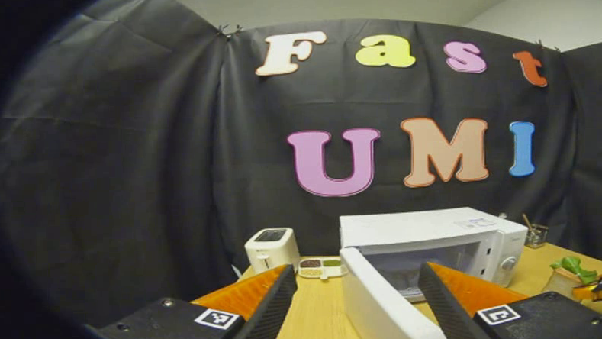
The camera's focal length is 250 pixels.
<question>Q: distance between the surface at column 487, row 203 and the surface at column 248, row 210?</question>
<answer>Roughly 32.2 inches in a straight line.</answer>
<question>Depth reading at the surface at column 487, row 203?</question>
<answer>It's about 25.2 inches away.</answer>
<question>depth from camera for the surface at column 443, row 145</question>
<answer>Around 25.8 inches.</answer>
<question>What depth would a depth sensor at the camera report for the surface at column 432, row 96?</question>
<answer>Maybe 26.3 inches.</answer>
